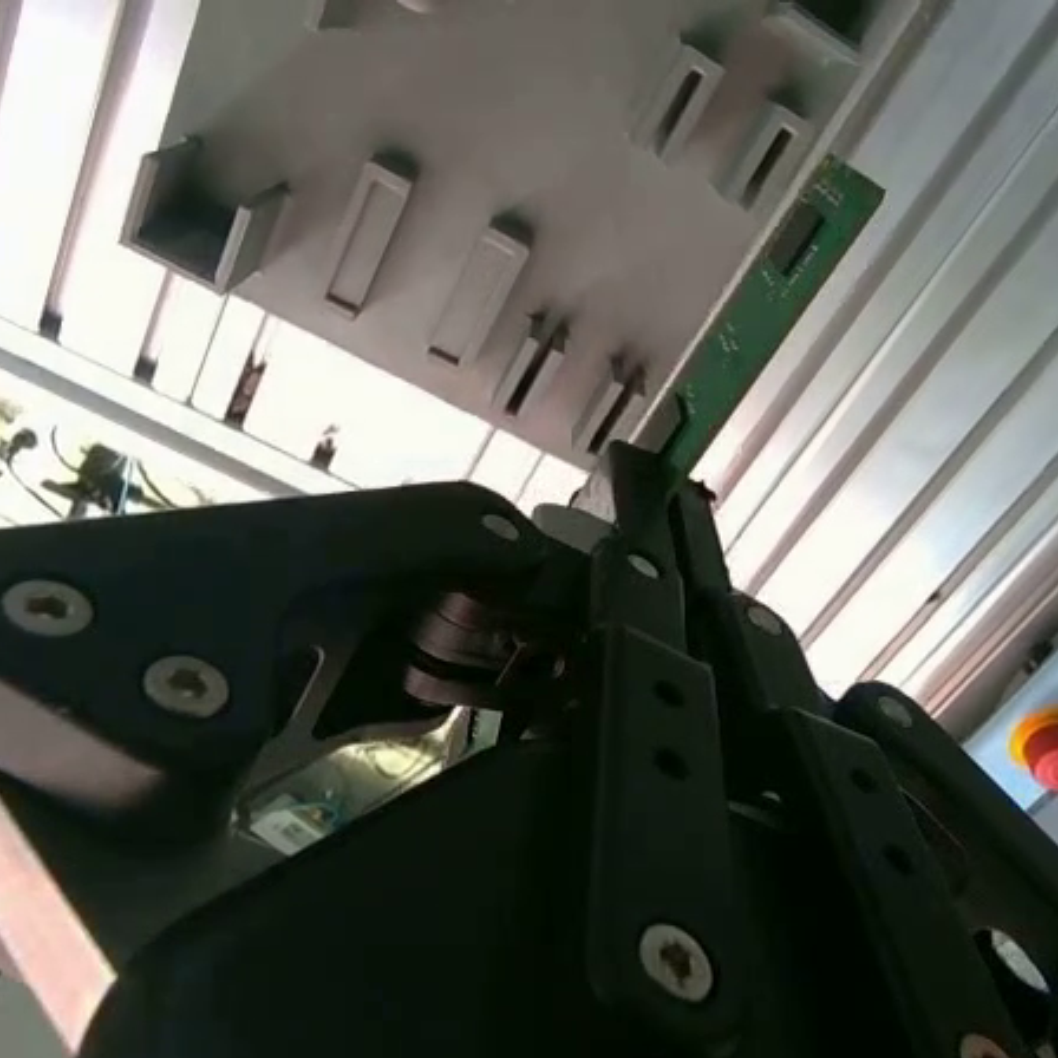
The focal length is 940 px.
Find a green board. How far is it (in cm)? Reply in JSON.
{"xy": [823, 223], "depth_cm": 16.0}
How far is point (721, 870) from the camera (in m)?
0.076
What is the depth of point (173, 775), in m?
0.069
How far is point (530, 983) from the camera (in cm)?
6.7
